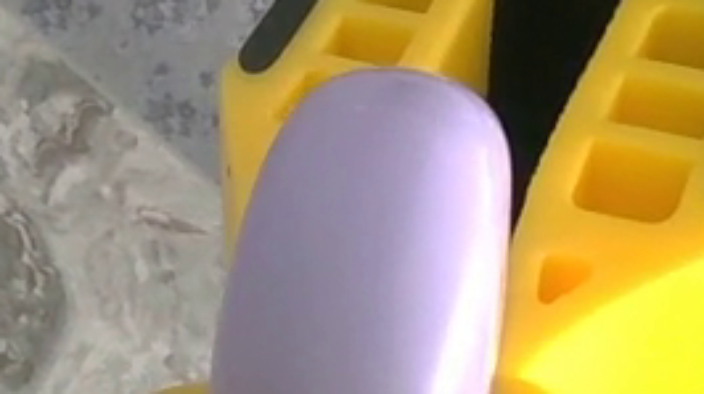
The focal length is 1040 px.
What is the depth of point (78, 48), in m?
0.748
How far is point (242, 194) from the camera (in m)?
0.120
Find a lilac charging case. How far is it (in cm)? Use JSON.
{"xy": [353, 366], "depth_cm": 6.8}
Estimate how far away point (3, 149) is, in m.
0.570
